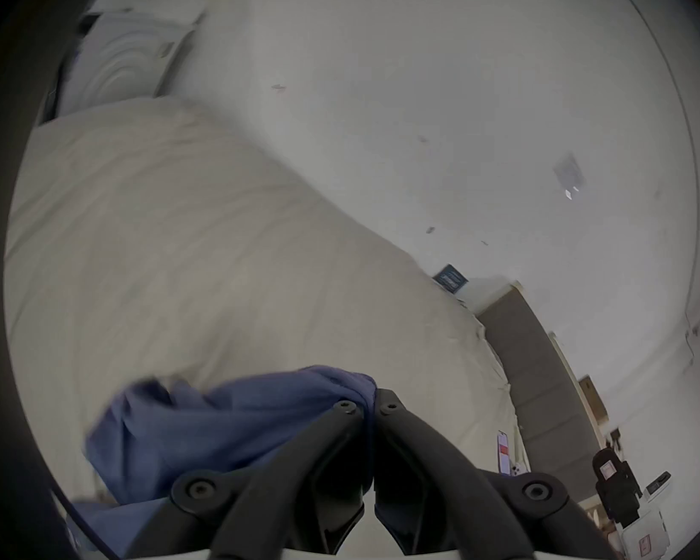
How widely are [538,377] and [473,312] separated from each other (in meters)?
0.611

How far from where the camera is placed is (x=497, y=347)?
3.315 feet

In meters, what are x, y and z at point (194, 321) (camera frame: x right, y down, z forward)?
(-0.239, 0.060, 0.318)

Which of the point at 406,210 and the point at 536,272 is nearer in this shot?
the point at 406,210

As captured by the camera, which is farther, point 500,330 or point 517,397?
point 500,330

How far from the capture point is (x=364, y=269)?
768 millimetres

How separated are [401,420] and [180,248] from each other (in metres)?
0.452

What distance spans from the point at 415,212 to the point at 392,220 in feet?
0.382

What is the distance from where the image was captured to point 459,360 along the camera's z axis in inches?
30.43

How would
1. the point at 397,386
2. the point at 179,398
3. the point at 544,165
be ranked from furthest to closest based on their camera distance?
the point at 544,165, the point at 397,386, the point at 179,398

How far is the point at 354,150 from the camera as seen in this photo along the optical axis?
36.74 inches

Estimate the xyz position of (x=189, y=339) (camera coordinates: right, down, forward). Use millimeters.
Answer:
(-235, 84, 296)

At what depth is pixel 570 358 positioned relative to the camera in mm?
1641

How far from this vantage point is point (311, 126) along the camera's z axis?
0.886 m

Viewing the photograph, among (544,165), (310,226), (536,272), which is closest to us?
(310,226)

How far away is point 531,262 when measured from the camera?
1146mm

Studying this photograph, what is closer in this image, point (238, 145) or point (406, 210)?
point (238, 145)

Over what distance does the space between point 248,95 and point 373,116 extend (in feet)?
1.861

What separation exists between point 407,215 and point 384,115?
467 mm

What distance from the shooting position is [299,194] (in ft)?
2.707

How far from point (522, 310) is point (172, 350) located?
1345 mm

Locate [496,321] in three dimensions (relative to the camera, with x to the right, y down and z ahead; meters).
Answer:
(0.777, 0.222, 1.111)

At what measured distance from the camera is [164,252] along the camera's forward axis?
34.0 cm
